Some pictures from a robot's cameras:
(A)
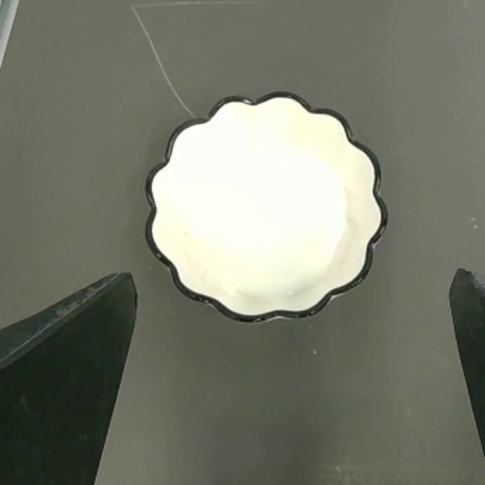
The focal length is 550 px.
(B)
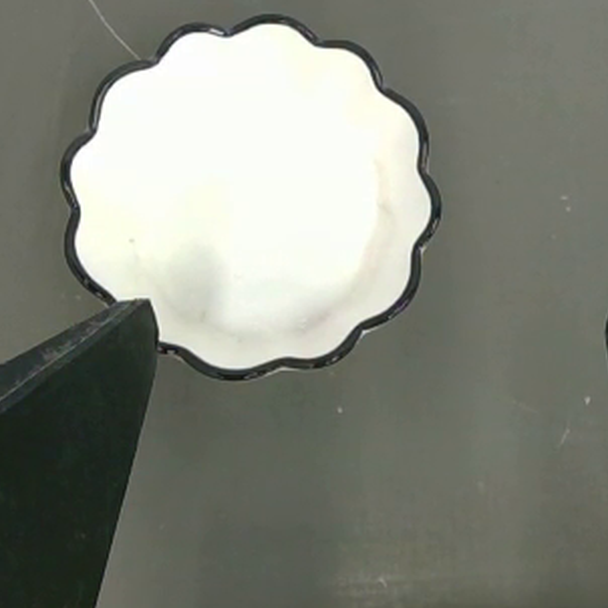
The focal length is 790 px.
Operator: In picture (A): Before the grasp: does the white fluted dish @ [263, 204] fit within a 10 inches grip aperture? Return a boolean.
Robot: true
